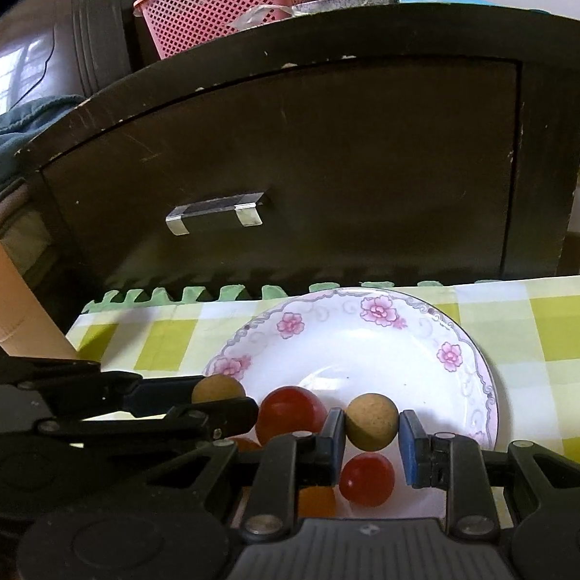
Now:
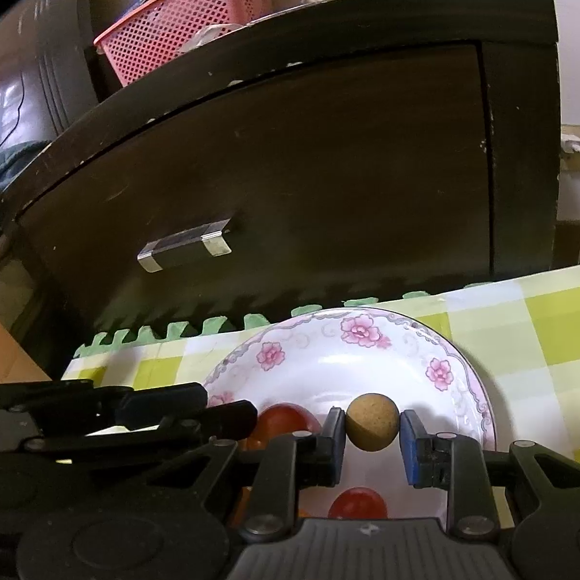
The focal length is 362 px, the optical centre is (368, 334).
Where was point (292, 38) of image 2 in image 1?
[349, 33]
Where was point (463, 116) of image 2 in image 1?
[495, 127]
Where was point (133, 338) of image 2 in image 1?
[146, 298]
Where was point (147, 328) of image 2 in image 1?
[162, 290]
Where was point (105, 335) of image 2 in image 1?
[117, 293]
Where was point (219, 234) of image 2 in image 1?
[252, 206]
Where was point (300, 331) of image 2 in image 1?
[321, 305]
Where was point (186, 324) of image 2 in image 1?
[202, 289]
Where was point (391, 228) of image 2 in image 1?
[415, 220]
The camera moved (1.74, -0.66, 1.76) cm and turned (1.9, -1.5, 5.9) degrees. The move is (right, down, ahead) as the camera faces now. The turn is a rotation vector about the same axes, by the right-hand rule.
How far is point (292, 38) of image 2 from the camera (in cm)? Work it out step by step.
Match in image 1: (349, 33)
Lens distortion: too large to triangulate
Depth by eye ≈ 14.8 cm
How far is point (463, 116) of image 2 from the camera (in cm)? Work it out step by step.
Match in image 1: (495, 127)
Lens distortion: too large to triangulate
Depth by eye ≈ 17.9 cm
